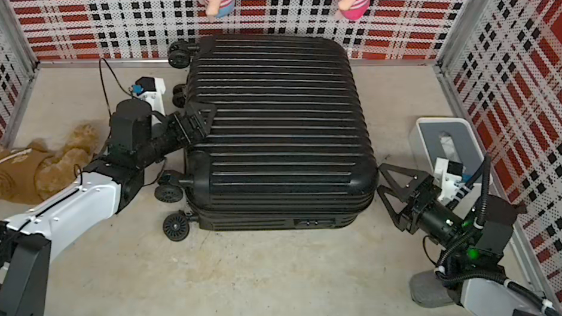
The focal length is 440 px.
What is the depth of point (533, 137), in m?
0.94
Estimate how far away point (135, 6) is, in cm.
115.9
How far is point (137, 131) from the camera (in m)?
0.69
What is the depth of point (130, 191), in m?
0.67
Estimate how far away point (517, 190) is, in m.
0.99
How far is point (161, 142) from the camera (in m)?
0.76
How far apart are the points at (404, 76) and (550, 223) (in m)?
0.49
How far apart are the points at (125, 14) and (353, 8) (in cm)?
58.2
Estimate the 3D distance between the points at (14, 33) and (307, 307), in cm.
97.0
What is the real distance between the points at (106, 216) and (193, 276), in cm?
32.1
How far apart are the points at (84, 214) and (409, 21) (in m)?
1.00
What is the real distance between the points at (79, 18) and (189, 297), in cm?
76.0
